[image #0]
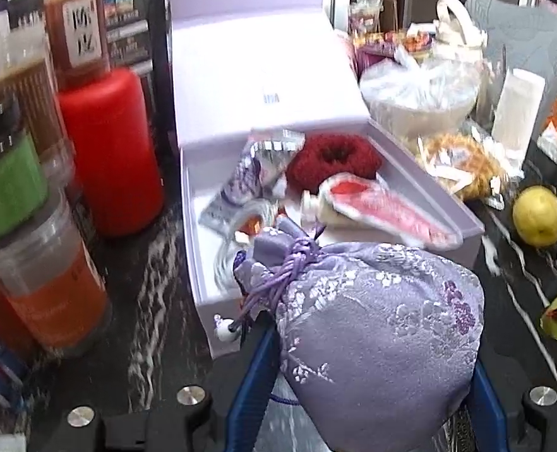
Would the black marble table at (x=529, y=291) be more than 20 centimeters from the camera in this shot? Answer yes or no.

Yes

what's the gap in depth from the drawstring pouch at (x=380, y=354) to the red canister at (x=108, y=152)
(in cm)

Around 24.3 centimeters deeper.

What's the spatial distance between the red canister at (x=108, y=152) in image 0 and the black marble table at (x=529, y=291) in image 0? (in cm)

They're about 39.5 centimeters apart.

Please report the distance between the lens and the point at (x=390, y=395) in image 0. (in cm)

Estimated at 8.3 centimeters.

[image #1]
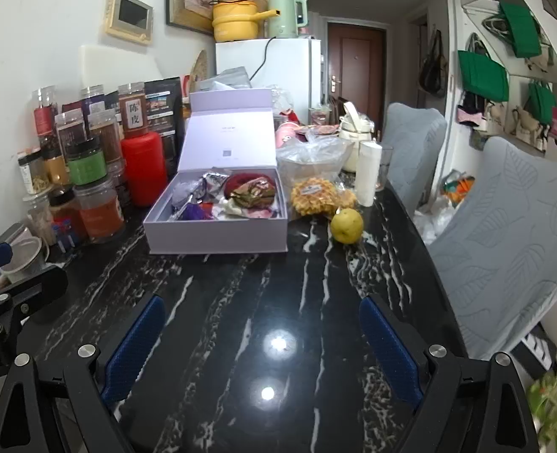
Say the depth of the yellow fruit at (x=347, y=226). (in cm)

Maybe 38.9 centimeters.

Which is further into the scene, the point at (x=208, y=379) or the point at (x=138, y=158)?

The point at (x=138, y=158) is the farther one.

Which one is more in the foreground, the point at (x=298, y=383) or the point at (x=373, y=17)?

Looks like the point at (x=298, y=383).

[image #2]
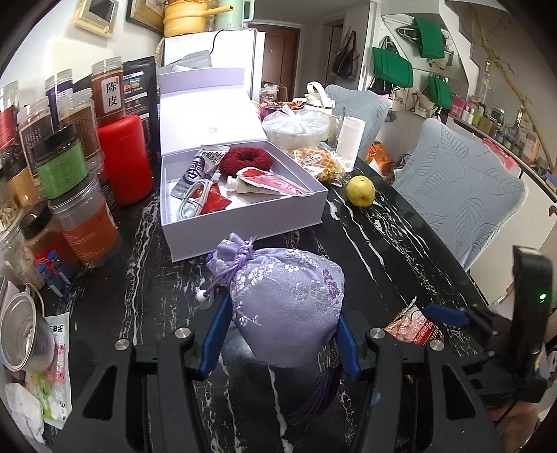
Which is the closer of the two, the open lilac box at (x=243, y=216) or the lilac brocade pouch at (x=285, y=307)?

I'd say the lilac brocade pouch.

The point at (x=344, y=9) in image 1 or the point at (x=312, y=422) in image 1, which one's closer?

I'd say the point at (x=312, y=422) in image 1.

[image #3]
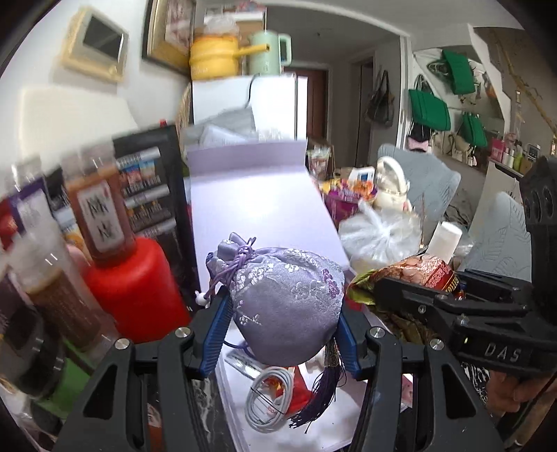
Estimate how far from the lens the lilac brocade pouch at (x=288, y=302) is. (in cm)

About 8.8 centimeters from the camera.

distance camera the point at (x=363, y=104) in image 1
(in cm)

I'd say 359.0 centimeters.

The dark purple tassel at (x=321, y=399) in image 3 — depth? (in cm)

I'd estimate 9.0 centimeters.

